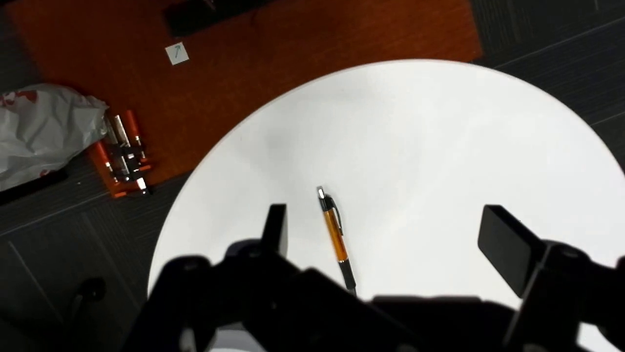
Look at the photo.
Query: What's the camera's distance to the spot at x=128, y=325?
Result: Roughly 1161 millimeters.
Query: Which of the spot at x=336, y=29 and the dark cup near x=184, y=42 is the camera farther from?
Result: I'd need a view that shows the dark cup, and this one doesn't.
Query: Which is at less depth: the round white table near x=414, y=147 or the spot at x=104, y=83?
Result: The round white table near x=414, y=147.
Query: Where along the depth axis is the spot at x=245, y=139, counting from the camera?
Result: Roughly 350 millimeters.
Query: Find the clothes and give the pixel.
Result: No clothes in view, so I can't say.
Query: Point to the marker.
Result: x=334, y=234
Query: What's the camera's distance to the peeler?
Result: I can't answer that: there isn't a peeler in the photo.
